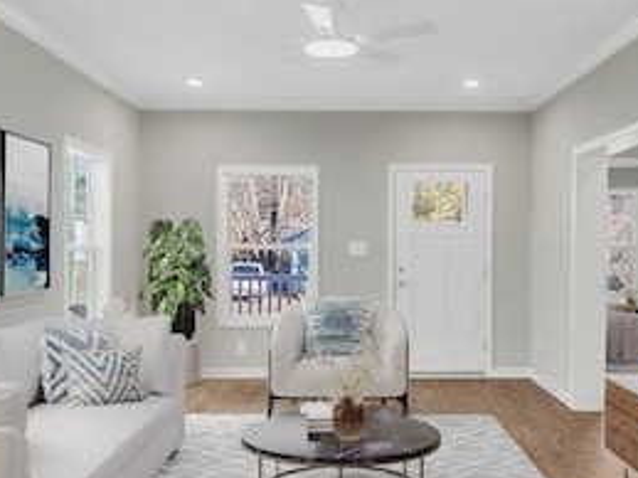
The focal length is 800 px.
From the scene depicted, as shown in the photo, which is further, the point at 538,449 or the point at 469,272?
the point at 469,272

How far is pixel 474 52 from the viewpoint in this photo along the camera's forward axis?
5881 millimetres

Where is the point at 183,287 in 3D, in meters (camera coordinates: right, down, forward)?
(-1.23, 0.45, 7.46)

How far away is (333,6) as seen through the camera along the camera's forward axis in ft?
14.3

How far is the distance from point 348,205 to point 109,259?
2.36 m

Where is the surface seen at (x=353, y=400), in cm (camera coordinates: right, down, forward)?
(17, 77, 380)

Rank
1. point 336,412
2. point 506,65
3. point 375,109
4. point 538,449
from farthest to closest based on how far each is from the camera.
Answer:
point 375,109
point 506,65
point 538,449
point 336,412

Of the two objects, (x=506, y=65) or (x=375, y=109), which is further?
(x=375, y=109)

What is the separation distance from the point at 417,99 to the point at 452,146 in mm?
636

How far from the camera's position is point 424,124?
8.01 m

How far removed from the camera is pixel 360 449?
358 centimetres

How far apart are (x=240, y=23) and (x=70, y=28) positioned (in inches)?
45.7

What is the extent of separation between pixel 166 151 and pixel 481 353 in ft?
12.3

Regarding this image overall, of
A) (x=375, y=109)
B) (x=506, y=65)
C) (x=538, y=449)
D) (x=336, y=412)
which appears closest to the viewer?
(x=336, y=412)

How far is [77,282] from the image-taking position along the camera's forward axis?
670 cm

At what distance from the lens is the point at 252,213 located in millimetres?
8110

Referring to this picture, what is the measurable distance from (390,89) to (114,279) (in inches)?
118

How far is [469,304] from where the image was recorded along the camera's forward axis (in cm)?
800

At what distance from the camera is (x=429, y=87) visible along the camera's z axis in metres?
7.16

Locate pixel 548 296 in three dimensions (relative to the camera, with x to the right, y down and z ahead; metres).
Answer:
(2.13, 0.54, 7.31)

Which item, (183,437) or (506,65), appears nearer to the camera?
(183,437)

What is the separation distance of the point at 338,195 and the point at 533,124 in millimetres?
2067

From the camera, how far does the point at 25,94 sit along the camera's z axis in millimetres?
5325
